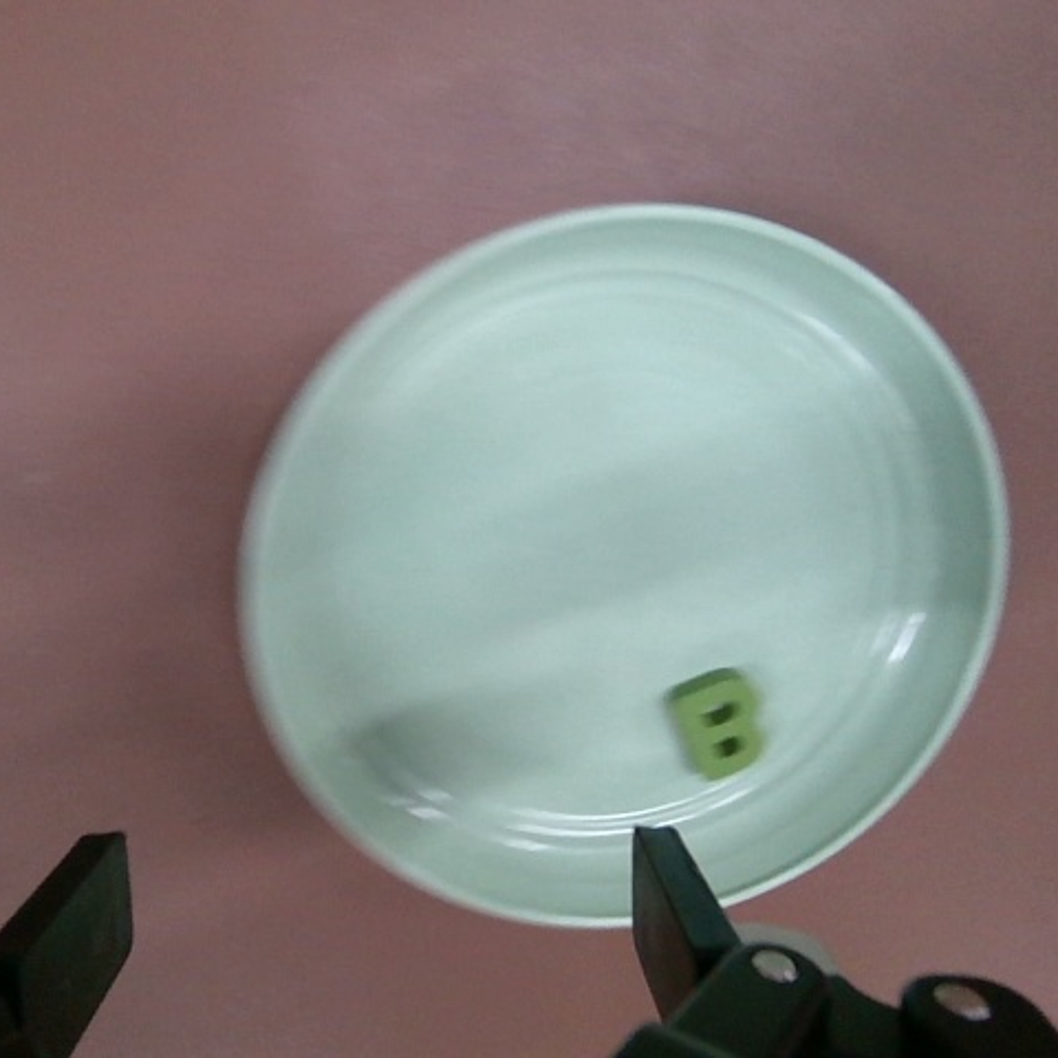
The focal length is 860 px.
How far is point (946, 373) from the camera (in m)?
0.21
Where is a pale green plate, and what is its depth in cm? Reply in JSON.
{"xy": [640, 450], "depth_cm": 23.3}
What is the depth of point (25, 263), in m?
0.22
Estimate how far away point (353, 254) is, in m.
0.22
